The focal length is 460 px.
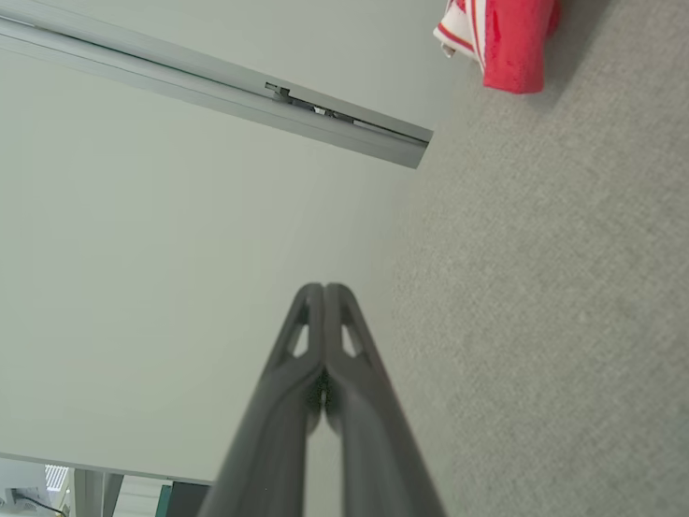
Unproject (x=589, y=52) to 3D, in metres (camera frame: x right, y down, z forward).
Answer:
(0.113, -0.095, 0.215)

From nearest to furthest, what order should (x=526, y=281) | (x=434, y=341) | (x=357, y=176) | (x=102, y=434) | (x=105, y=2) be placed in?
(x=526, y=281)
(x=434, y=341)
(x=105, y=2)
(x=357, y=176)
(x=102, y=434)

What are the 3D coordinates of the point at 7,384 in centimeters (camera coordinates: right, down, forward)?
(-71.7, 26.8, 92.4)

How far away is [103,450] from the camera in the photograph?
108.0cm

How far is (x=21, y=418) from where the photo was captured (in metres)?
0.986

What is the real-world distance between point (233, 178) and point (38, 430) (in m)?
0.809

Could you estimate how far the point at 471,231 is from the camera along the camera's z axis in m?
0.273

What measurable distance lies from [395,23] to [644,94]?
50.1 cm

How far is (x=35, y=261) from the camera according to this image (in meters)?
0.771

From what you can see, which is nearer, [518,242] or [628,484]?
[628,484]

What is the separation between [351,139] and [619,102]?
53.0 cm

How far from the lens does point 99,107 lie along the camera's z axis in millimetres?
641

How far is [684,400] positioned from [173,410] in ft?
3.467

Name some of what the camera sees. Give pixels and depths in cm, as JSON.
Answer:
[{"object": "garment", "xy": [506, 16], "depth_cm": 21.5}]

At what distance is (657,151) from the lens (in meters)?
0.167

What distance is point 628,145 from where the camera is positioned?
179 millimetres

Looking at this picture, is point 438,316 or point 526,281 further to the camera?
point 438,316

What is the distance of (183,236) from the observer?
2.515 feet
